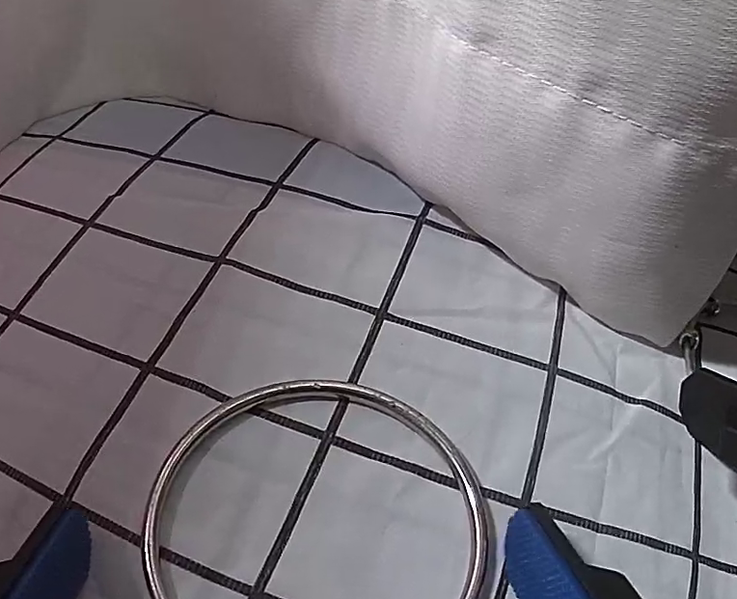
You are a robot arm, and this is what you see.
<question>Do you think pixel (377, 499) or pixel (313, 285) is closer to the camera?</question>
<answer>pixel (377, 499)</answer>
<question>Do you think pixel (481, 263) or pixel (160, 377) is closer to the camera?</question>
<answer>pixel (160, 377)</answer>
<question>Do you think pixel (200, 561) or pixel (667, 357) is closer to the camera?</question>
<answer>pixel (200, 561)</answer>
